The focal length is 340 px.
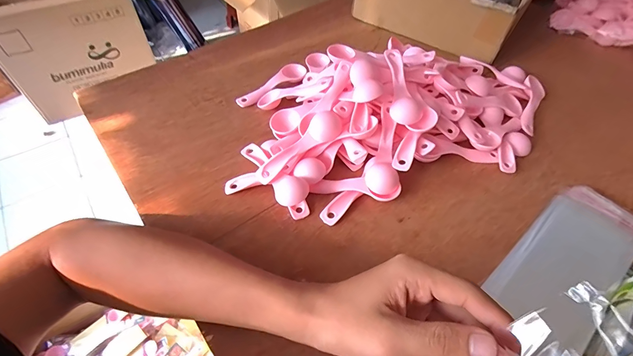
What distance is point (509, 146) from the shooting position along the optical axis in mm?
406

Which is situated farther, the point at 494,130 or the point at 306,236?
the point at 494,130

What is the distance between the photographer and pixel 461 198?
1.234 feet

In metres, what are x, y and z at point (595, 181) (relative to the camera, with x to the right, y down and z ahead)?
(0.327, 0.005, 0.394)

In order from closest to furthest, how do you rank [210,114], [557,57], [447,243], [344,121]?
[447,243] → [344,121] → [210,114] → [557,57]

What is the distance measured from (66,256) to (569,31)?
31.54 inches

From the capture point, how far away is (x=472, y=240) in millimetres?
342

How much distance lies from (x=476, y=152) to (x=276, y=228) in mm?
259

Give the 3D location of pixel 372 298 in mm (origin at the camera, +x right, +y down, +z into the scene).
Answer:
(35, 75, 210)

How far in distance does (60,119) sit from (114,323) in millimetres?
1668

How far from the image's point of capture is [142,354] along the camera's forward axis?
0.80 m

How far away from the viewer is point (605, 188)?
389mm

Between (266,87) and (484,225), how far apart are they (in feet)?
1.08

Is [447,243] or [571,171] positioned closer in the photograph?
[447,243]

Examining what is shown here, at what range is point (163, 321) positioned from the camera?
0.87 metres

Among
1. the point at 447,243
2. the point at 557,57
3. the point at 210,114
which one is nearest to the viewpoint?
the point at 447,243

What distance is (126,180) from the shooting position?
0.38 meters

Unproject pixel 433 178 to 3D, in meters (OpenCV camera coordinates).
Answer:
(0.135, 0.001, 0.389)

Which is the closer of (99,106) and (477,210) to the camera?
(477,210)

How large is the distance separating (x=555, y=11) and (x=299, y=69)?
50.4 cm

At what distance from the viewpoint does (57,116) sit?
2.01 metres

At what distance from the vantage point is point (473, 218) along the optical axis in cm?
36.0

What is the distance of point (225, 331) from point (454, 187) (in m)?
0.28
